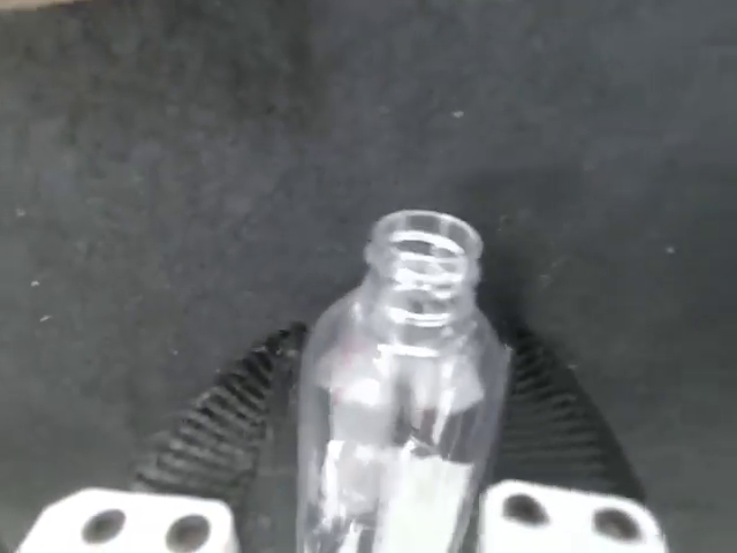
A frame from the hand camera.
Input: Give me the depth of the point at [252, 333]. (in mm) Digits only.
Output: 134
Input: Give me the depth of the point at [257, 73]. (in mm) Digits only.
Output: 100
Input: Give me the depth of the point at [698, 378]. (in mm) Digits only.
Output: 117
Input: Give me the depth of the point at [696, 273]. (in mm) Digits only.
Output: 105
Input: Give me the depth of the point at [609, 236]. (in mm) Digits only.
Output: 104
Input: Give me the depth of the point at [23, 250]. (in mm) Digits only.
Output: 134
